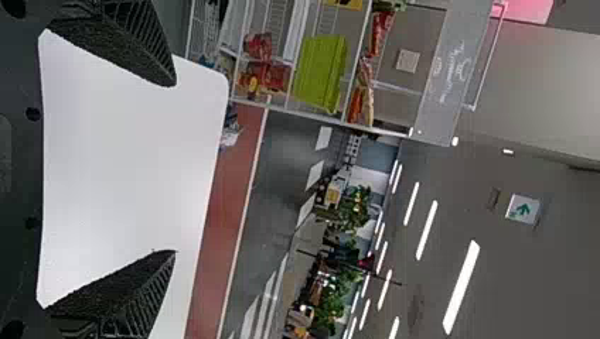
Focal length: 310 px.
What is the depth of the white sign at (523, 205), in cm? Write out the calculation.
Physical size ≈ 20.4 cm
Opposite edges: (520, 220), (526, 198)
Size in the image = sqrt((526 - 520)^2 + (220 - 198)^2) = 23 px
Depth = focal length * physical size / size in the image = 310 * 20.4 / 23 = 275.0 cm
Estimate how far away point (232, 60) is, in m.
1.832
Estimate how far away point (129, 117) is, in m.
0.327
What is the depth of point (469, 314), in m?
3.584
